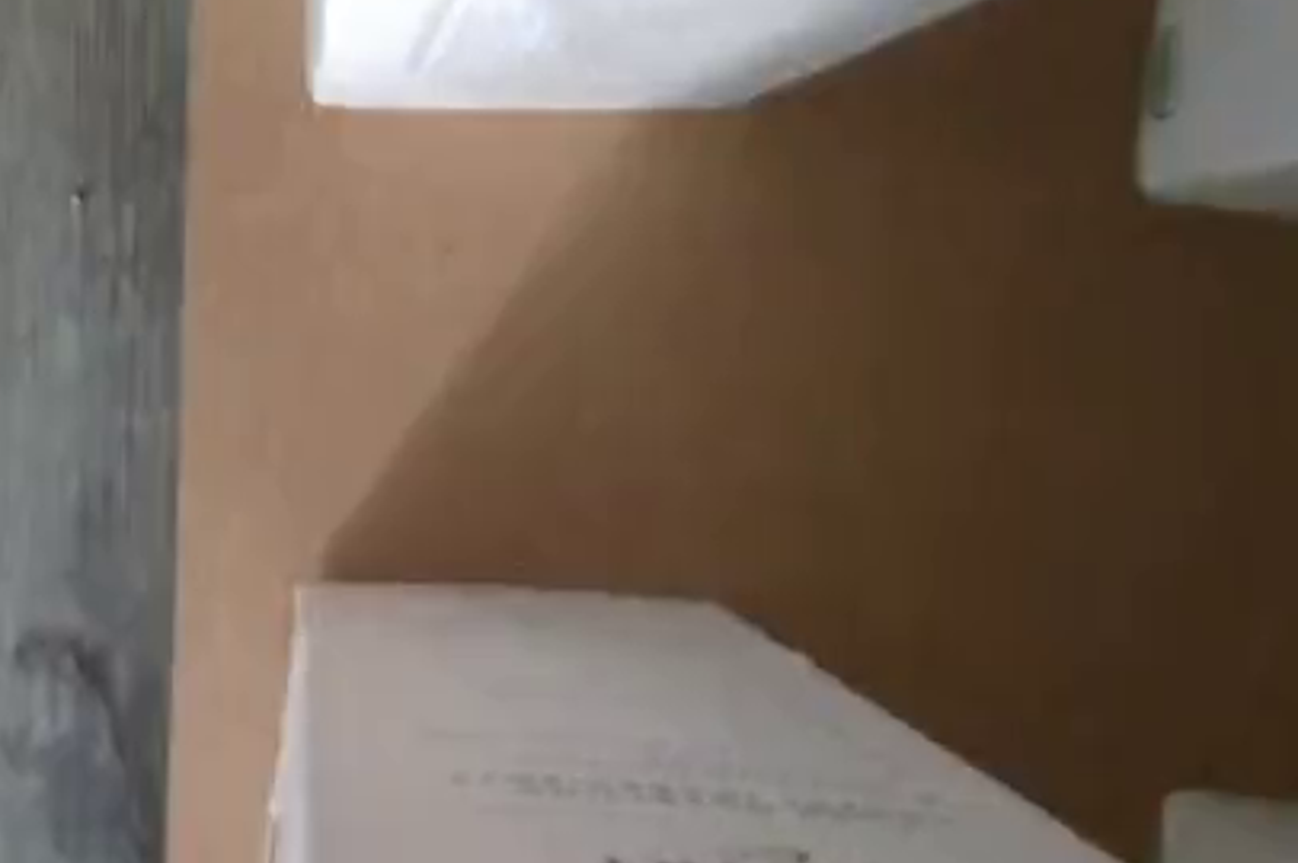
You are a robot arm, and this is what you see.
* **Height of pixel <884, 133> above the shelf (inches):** 0.0
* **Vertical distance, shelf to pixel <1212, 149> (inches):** 1.1
